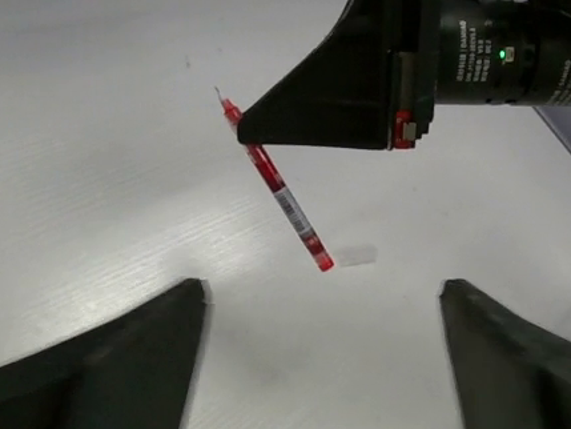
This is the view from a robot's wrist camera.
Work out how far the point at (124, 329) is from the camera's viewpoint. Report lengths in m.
0.106 m

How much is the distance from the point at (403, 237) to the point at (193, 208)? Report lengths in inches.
8.4 in

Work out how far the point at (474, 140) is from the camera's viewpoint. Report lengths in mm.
645 mm

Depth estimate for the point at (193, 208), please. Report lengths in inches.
18.0 in

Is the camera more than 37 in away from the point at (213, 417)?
nope

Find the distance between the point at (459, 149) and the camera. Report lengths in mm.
624 mm

